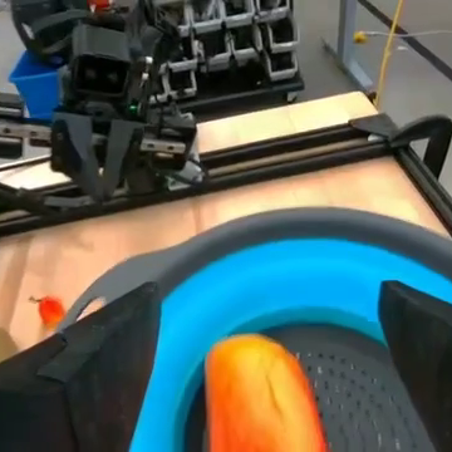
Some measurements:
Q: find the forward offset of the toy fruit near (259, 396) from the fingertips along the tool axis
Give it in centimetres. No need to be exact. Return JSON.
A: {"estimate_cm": 5}
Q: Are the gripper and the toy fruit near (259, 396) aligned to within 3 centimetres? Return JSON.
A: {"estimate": false}
